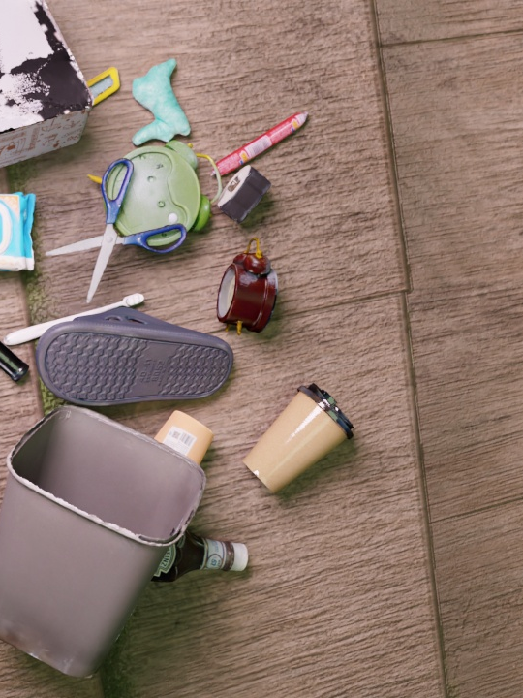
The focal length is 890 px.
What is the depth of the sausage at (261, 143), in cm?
112.0
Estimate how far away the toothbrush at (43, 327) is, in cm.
107.8
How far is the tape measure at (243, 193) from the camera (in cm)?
109.4
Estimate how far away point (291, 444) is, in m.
1.09
